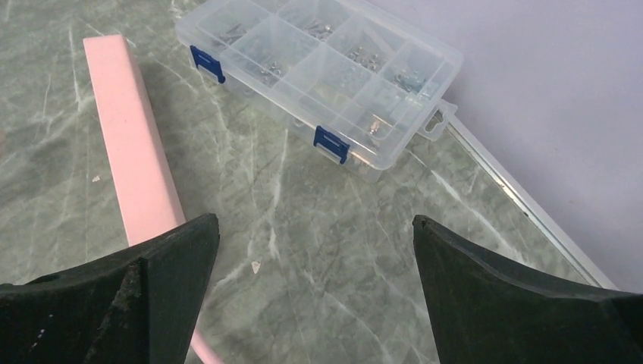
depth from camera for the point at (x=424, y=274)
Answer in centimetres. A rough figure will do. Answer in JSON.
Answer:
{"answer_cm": 13}
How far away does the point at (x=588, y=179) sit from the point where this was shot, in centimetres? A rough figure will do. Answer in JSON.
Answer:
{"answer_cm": 25}
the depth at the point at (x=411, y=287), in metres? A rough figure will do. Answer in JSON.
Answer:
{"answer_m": 0.22}
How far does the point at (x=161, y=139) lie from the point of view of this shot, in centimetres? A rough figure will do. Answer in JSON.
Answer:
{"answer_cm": 26}
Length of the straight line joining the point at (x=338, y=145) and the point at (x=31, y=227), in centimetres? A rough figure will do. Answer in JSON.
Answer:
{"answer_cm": 21}
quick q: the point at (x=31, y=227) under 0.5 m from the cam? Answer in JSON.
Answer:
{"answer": true}
